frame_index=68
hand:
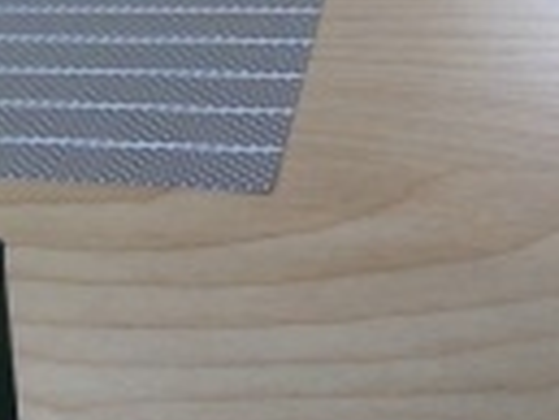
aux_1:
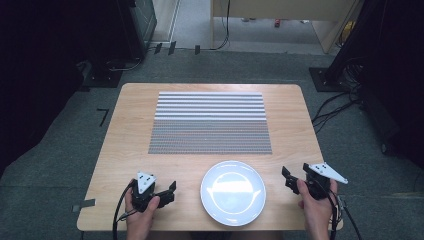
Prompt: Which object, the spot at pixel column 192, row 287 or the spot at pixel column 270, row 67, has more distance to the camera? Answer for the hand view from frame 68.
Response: spot at pixel column 270, row 67

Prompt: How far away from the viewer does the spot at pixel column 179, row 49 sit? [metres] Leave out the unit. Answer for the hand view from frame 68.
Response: 0.247

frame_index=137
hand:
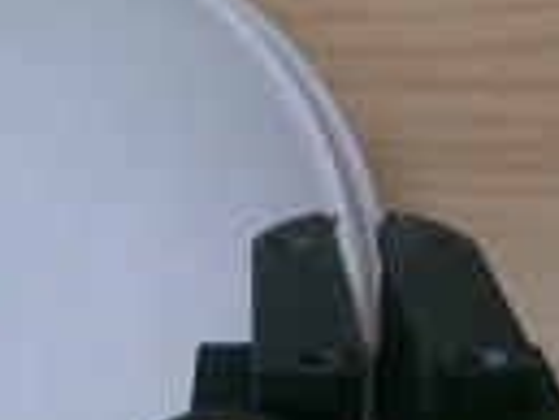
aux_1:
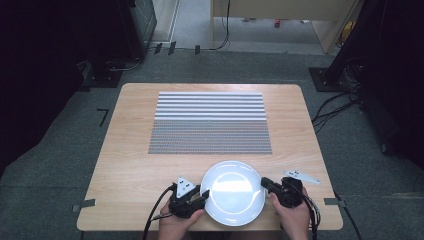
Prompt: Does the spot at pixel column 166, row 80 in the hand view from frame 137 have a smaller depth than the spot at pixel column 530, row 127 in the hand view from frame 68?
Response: yes

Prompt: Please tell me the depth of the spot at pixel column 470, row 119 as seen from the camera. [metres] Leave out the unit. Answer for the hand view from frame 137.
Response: 0.156

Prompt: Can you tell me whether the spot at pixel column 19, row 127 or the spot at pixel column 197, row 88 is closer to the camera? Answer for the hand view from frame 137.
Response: spot at pixel column 197, row 88

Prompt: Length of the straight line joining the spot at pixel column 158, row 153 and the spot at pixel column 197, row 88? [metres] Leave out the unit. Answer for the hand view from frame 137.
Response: 0.014

